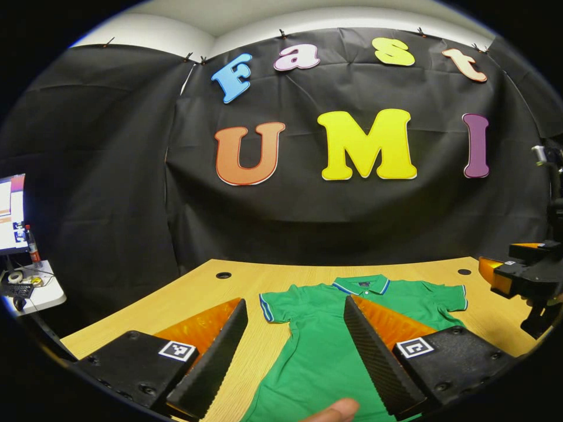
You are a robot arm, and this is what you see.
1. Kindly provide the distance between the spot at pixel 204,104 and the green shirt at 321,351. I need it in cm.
approximately 110.3 centimetres
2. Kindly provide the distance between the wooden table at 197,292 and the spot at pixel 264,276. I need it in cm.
approximately 22.3 centimetres
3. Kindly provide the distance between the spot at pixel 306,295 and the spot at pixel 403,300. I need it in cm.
approximately 25.6 centimetres
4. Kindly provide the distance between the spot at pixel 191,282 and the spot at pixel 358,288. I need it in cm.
approximately 50.9 centimetres
